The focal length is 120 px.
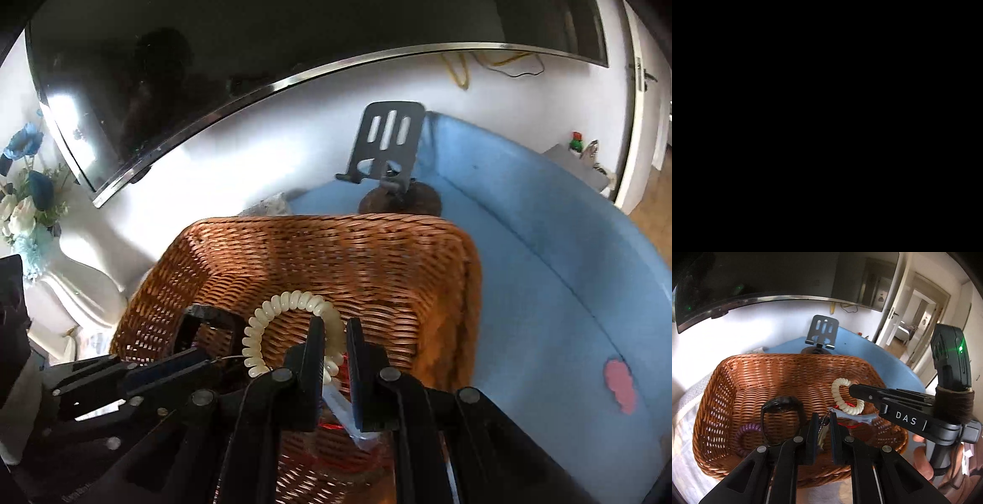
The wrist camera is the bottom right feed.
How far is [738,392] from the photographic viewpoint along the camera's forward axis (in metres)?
0.178

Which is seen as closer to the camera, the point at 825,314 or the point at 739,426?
the point at 739,426

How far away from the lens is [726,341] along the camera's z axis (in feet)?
0.612

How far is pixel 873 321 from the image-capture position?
1027 millimetres

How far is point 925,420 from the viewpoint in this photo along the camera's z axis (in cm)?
6.3

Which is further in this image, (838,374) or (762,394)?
(838,374)

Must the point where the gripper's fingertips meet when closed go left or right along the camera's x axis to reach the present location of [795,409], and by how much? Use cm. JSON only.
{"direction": "left", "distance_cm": 4.1}

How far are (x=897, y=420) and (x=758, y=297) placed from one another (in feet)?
0.699

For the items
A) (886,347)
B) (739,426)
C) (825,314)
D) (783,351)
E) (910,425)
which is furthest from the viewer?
(886,347)

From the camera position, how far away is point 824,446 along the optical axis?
14.8 cm

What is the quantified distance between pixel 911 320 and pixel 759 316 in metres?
5.118

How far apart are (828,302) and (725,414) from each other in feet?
1.520

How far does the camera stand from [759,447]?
66 mm

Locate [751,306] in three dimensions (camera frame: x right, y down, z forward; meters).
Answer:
(-0.161, -0.171, 0.185)

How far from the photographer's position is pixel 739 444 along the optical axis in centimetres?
11.6

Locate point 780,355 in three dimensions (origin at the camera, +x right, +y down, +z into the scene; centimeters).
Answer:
(-7.7, -5.1, 19.3)

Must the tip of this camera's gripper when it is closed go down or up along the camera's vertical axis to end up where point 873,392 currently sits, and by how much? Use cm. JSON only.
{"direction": "up", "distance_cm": 2.6}

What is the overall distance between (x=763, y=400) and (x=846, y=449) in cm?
16.1

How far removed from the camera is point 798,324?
34.4 cm

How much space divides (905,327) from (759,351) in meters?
5.122

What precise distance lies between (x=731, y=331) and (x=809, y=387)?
21.7 centimetres

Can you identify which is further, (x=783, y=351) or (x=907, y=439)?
(x=783, y=351)

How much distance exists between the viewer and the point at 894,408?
3.25 inches

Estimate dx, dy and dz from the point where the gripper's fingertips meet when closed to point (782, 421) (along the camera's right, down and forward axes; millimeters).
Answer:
(-60, 18, 29)

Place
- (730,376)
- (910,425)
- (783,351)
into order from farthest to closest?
(783,351) > (730,376) > (910,425)

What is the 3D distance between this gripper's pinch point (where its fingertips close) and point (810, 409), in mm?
63

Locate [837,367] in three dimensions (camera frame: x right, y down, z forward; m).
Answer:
(0.025, -0.032, 0.230)
